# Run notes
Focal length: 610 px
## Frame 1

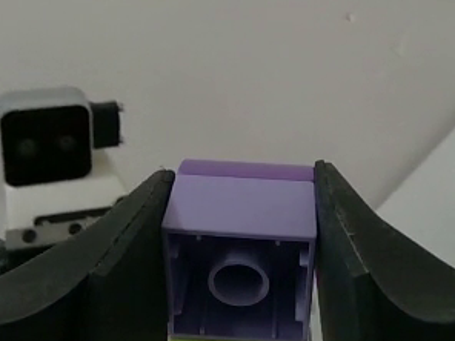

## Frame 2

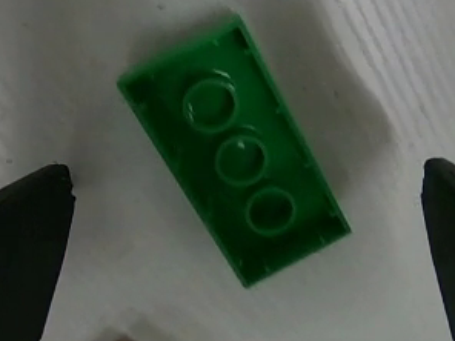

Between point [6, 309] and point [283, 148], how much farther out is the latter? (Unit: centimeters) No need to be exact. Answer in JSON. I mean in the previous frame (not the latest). {"answer_cm": 61}
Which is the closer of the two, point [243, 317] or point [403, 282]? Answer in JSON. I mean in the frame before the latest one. {"answer": "point [403, 282]"}
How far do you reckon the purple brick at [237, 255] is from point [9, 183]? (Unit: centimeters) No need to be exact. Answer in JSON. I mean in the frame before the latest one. {"answer_cm": 20}
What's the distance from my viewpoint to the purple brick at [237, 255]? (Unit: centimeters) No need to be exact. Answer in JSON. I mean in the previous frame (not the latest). {"answer_cm": 13}
